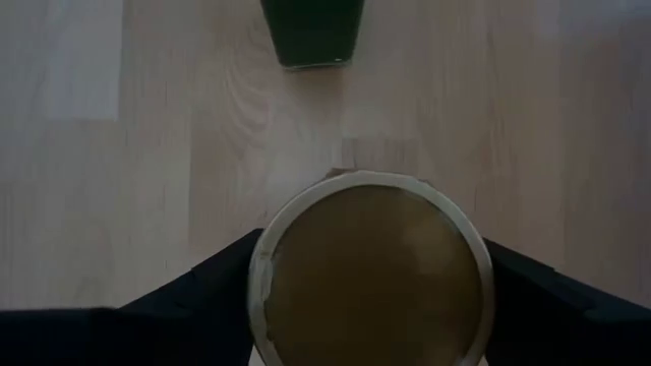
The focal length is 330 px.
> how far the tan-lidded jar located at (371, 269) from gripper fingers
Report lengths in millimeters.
29 mm
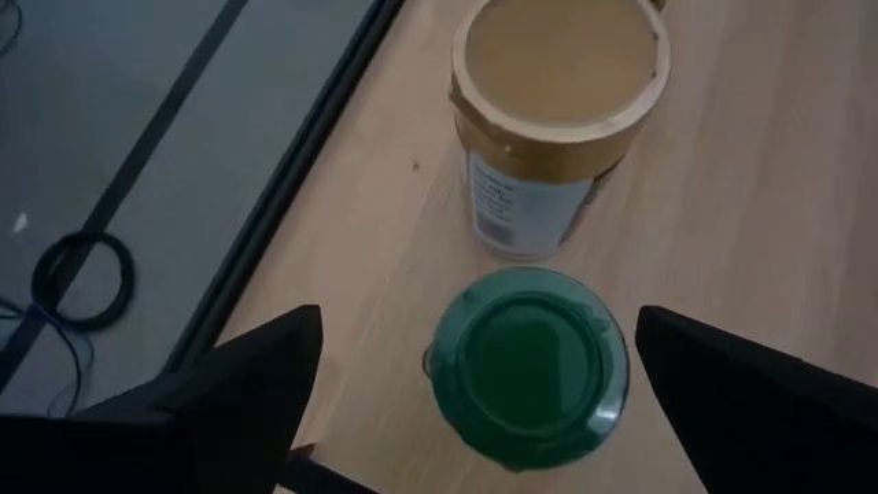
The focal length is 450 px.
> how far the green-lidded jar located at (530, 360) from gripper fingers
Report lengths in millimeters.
13 mm
